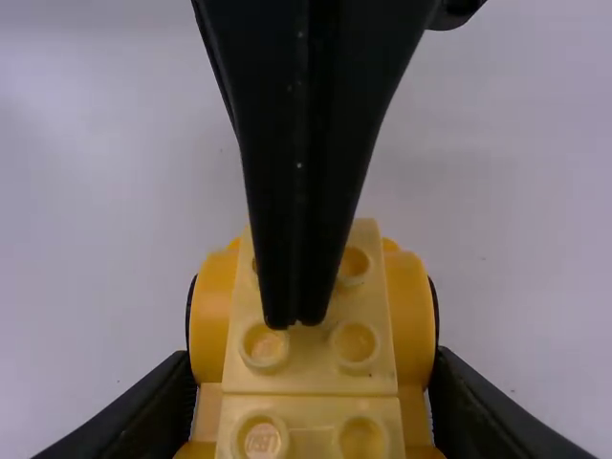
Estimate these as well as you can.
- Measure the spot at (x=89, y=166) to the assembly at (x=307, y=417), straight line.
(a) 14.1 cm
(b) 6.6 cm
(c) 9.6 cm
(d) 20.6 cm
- (a)
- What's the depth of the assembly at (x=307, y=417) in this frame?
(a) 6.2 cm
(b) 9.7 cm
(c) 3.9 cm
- (a)
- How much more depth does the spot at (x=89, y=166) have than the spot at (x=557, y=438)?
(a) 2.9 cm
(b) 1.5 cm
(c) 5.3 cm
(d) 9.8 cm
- (d)
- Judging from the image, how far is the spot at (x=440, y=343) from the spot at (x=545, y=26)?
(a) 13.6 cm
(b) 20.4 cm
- (b)
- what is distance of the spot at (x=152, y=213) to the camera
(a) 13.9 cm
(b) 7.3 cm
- (a)
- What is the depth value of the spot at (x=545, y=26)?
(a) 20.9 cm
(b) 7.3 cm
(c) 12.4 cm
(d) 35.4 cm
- (a)
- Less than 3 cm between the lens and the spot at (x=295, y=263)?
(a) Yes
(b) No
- (b)
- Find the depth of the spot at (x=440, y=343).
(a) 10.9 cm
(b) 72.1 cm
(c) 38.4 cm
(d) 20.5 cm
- (a)
